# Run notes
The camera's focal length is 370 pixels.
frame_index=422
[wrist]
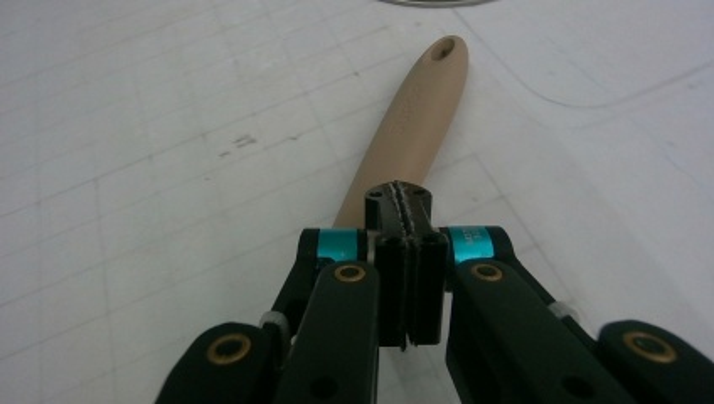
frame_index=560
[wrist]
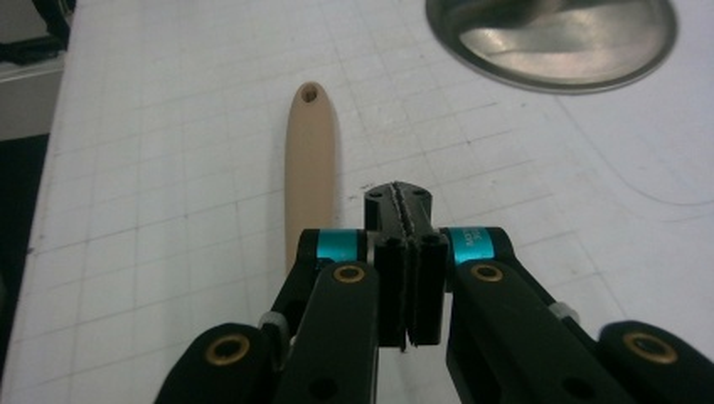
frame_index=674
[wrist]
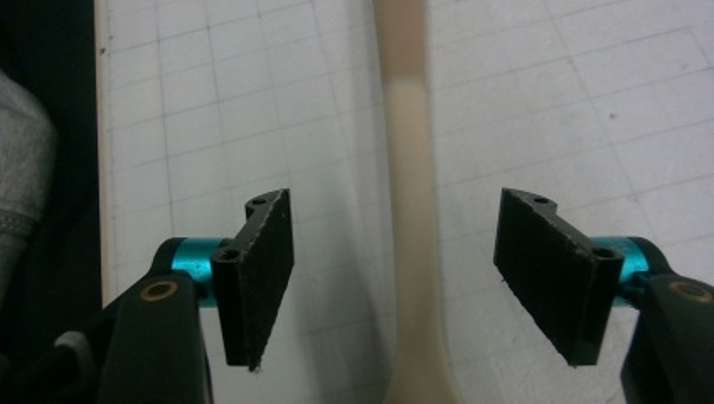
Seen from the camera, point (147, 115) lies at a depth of 0.152 meters.
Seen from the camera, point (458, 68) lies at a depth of 0.144 meters.
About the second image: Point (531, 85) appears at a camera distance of 0.195 meters.
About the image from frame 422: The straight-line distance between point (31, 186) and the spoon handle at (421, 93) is 0.163 meters.
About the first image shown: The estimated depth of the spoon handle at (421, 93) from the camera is 0.120 meters.
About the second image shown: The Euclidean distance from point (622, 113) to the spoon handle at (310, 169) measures 0.161 meters.
